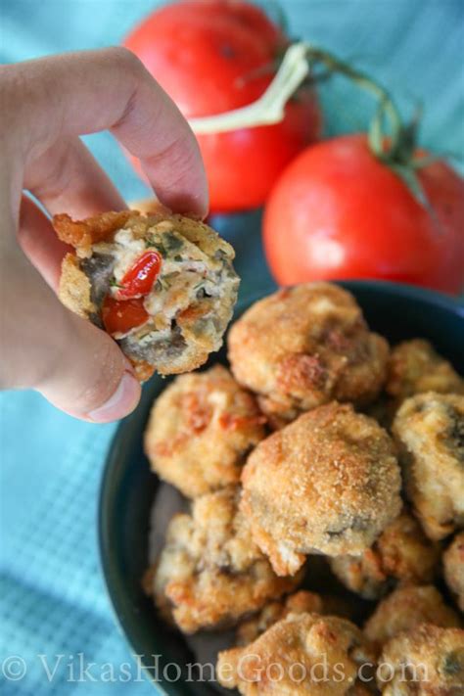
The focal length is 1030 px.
The true length of the bitten fried mushroom near x=151, y=285, not its pixel size, is 4.6 centimetres.
From the camera's viewpoint, the closer of the bitten fried mushroom near x=151, y=285 and the green vine stem near x=306, y=69 is the bitten fried mushroom.
In reality, the bitten fried mushroom near x=151, y=285 is 3.2 centimetres wide.
